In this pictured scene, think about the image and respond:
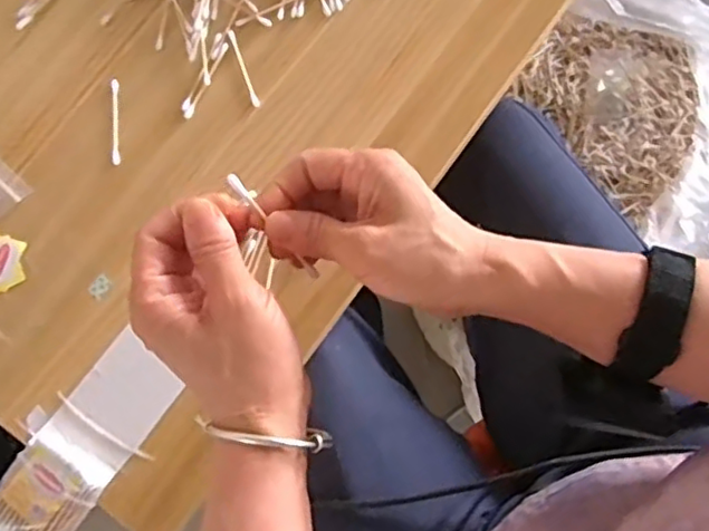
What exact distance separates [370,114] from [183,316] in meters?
0.292

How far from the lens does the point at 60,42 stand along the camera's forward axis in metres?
0.606

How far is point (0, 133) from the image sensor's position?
59.3 cm

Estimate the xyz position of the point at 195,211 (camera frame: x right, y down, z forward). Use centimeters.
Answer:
(-7.4, -2.6, 32.9)

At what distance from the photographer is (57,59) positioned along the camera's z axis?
1.978 ft

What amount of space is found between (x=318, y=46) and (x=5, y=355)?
34.9cm

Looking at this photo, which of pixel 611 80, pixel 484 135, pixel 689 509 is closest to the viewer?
pixel 689 509

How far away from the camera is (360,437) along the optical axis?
0.501 metres

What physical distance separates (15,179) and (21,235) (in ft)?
0.162

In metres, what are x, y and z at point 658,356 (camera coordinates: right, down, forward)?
(0.155, 0.046, 0.332)

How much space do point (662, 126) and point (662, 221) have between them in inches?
6.65

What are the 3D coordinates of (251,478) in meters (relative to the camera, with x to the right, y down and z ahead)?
(-0.044, 0.094, 0.312)

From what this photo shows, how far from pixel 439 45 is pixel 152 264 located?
33.6 cm

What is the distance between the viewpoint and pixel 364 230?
320mm

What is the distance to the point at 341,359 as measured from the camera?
53.2 centimetres

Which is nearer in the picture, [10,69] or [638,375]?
[638,375]

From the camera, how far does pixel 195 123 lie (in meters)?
0.567

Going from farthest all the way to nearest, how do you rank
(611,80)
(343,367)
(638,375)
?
(611,80)
(343,367)
(638,375)

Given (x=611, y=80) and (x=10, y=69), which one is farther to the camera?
(x=611, y=80)

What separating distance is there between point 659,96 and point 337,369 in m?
0.716

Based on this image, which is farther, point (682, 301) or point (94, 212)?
point (94, 212)

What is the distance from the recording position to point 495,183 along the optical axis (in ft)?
1.887

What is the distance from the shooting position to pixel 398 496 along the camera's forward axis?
471 millimetres
